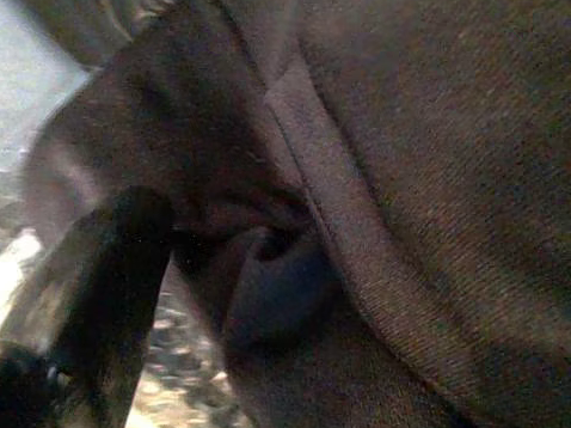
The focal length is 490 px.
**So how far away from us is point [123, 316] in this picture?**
0.070 m

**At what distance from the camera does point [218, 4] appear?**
0.104 m

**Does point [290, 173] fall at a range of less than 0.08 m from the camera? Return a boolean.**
false

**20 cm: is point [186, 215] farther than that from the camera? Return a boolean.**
false

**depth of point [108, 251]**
0.069 m

